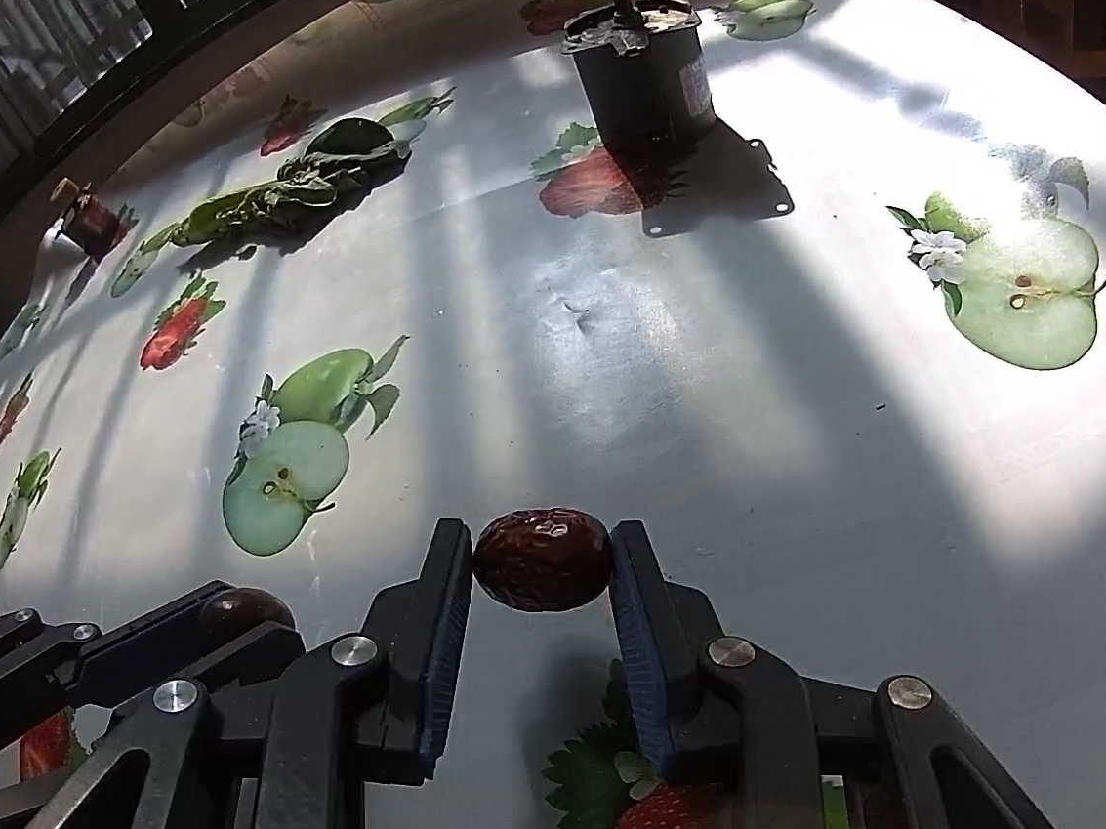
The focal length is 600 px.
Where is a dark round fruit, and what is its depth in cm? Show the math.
Position in the image: (534, 559)
Endpoints: (540, 509), (544, 611)
Apparent size = √((544 - 540)² + (611 - 509)²) = 102 px
Physical size ≈ 2.1 cm
Distance = focal length · physical size / apparent size = 600 · 2.1 / 102 = 12.4 cm
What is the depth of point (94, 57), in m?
1.048
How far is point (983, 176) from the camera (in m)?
0.162
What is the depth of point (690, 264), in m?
0.202
